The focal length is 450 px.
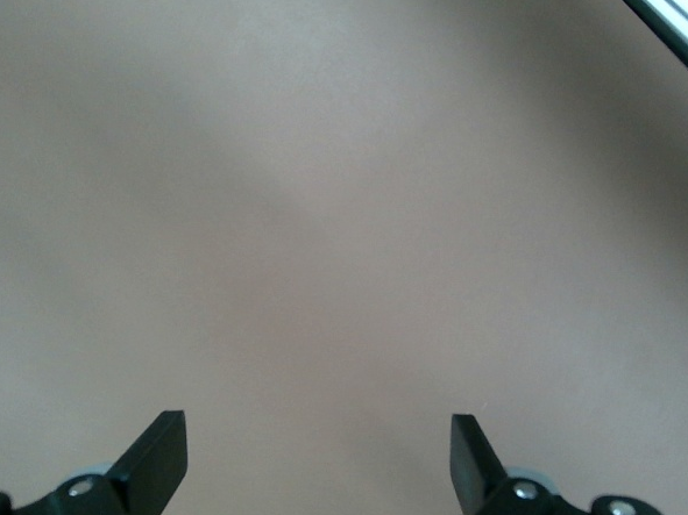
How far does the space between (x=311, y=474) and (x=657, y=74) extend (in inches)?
19.67

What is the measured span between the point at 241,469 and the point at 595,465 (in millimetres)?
355

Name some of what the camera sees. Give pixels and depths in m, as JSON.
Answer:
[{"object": "table", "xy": [318, 456], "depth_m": 0.464}]

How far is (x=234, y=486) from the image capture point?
1.579 ft

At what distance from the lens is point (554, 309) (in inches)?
16.39

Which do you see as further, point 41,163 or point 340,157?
point 41,163

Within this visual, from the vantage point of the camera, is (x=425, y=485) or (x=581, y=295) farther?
(x=425, y=485)

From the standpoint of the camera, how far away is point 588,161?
1.319ft

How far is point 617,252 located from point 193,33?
461 mm

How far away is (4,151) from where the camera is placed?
0.498 metres

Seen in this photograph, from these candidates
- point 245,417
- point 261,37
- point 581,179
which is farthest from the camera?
point 245,417

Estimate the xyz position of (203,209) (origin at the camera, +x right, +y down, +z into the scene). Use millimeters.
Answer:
(-145, -49, 466)

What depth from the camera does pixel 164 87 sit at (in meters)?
0.464

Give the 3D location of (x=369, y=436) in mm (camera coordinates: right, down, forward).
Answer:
(26, 181, 454)

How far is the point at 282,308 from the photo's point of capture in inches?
18.10

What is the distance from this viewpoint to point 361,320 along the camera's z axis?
44.7 cm

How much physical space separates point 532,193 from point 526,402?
0.654ft

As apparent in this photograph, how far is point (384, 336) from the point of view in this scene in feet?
1.458
